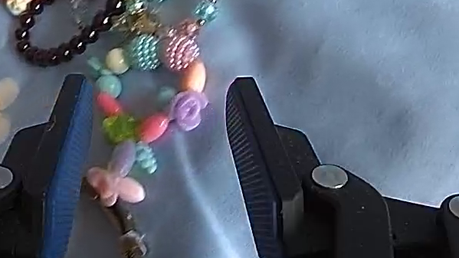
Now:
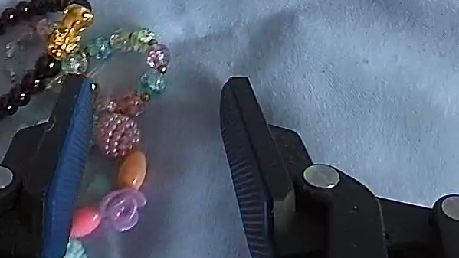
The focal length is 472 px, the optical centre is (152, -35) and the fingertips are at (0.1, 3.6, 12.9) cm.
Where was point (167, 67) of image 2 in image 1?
out of view
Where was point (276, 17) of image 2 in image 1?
out of view
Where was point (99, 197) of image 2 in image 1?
[167, 101]
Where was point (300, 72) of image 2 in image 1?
out of view
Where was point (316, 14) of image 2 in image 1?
out of view
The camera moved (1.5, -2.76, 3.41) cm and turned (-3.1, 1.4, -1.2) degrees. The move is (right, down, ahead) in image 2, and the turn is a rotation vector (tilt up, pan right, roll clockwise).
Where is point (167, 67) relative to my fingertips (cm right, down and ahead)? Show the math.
Match in image 1: out of view, so can't triangulate
Depth by eye ≈ 14.2 cm
Right of the camera = (x - centre x) · depth / focal length = (167 - 152) · 14.2 / 472 = 0.5 cm
Down from the camera = (y - centre y) · depth / focal length = (67 - (-35)) · 14.2 / 472 = 3.1 cm
From the fingertips = (right, down, depth) - fingertips = (0.5, 3.1, 14.2) - (0.1, 3.6, 12.9) = (0.4, -0.5, 1.3) cm
Is that point where the fingertips would close? maybe
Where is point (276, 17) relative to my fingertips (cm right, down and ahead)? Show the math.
Match in image 1: out of view, so can't triangulate
Depth by eye ≈ 13.3 cm
Right of the camera = (x - centre x) · depth / focal length = (276 - 152) · 13.3 / 472 = 3.5 cm
Down from the camera = (y - centre y) · depth / focal length = (17 - (-35)) · 13.3 / 472 = 1.5 cm
From the fingertips = (right, down, depth) - fingertips = (3.5, 1.5, 13.3) - (0.1, 3.6, 12.9) = (3.4, -2.1, 0.4) cm
Is that point where the fingertips would close? no
